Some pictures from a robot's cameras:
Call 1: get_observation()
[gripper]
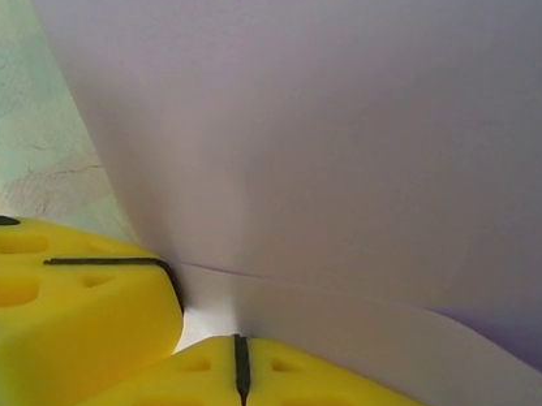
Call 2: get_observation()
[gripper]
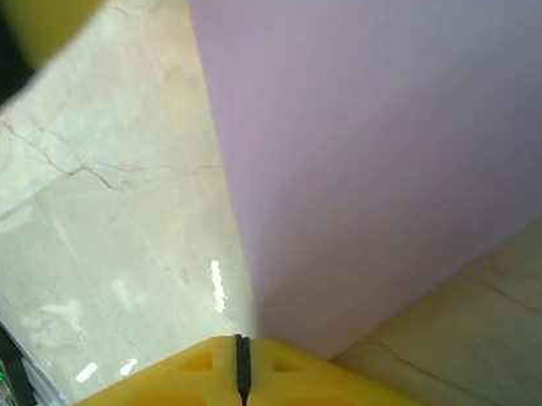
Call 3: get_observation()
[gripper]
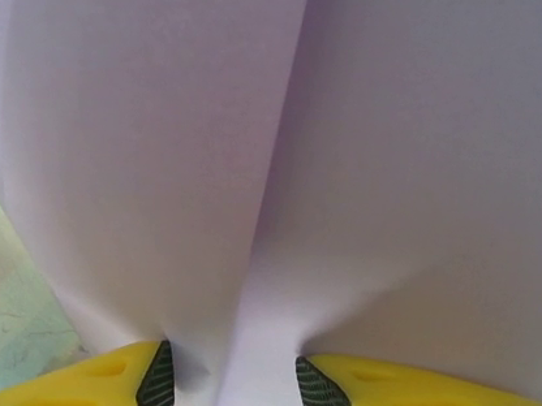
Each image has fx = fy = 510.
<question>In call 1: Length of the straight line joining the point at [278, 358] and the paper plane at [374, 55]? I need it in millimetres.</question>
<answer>51 millimeters</answer>
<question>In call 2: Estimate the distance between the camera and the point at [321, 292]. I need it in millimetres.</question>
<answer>79 millimeters</answer>
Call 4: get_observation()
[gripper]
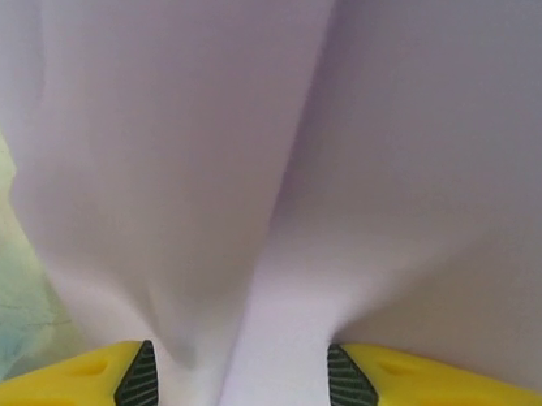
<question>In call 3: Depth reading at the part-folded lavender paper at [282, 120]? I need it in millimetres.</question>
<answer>65 millimeters</answer>
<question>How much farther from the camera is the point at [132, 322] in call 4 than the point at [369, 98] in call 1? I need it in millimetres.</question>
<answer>57 millimeters</answer>
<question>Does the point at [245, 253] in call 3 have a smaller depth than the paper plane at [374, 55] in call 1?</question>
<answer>nope</answer>
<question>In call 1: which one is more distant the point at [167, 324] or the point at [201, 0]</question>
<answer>the point at [167, 324]</answer>
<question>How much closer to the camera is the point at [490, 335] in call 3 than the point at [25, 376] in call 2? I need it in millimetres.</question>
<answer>216 millimeters</answer>
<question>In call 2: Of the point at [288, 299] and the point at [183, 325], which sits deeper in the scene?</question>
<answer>the point at [183, 325]</answer>
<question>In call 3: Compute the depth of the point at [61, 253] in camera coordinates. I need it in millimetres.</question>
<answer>106 millimeters</answer>
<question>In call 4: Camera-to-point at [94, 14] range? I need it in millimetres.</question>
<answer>71 millimeters</answer>
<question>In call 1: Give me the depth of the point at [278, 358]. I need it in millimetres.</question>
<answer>83 millimeters</answer>
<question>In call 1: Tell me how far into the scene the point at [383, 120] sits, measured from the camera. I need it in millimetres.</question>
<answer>57 millimeters</answer>
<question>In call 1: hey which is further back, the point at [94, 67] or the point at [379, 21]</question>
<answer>the point at [94, 67]</answer>
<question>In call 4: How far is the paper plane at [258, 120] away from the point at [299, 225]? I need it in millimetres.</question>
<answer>18 millimeters</answer>
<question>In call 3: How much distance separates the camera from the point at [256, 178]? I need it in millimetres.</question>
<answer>73 millimeters</answer>
